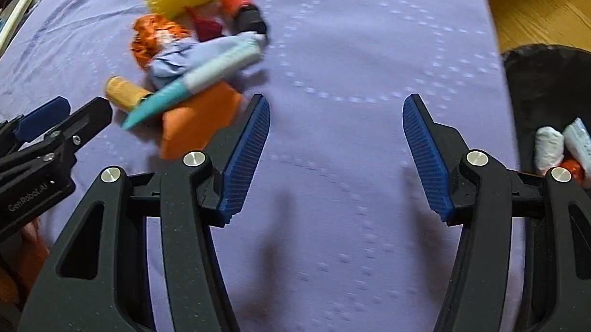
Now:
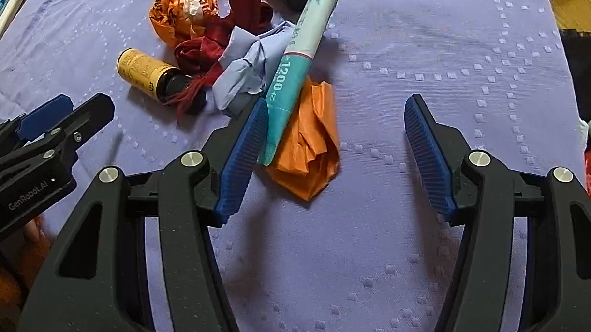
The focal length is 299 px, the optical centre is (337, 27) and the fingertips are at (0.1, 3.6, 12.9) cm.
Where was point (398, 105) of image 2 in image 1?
[336, 125]
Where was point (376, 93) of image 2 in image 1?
[316, 114]
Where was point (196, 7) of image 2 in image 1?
[168, 40]
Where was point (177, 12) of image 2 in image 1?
[152, 45]
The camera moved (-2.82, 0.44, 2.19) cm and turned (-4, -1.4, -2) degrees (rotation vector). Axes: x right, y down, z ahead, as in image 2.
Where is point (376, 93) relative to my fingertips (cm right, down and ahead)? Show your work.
Match in image 1: (316, 114)
Lens distortion: small
Corrected for the turn = (316, 114) rotated by (4, 1.4, 2) degrees = (321, 91)
Parallax in x = 321 - 376 = -55 px
Pixels from centre = 321 - 337 = -16 px
Depth = (focal length × move right - pixels from centre × move ahead) / parallax = (299 × (-2.82) - (-16) × 2.19) / (-55) = (-843.18 - (-35.04)) / (-55) = -808.14 / (-55) = 14.7 cm
Right of the camera = (x - centre x) × depth / focal length = (376 - 337) × 14.7 / 299 = 1.9 cm
Down from the camera = (y - centre y) × depth / focal length = (93 - 27) × 14.7 / 299 = 3.2 cm
Offset = (right, down, depth) - fingertips = (1.9, 3.2, 14.7) - (0.1, 3.6, 12.9) = (1.8, -0.4, 1.8) cm
Is that point where the fingertips would close? no
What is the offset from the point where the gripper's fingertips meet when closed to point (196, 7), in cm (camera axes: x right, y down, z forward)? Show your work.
Match in image 1: (168, 40)
Lens distortion: too large to triangulate
Depth ≈ 16.5 cm
Right of the camera ≈ -8.5 cm
Down from the camera ≈ -1.3 cm
Offset = (right, down, depth) - fingertips = (-8.5, -1.3, 16.5) - (0.1, 3.6, 12.9) = (-8.6, -4.9, 3.6) cm
Is that point where the fingertips would close? no
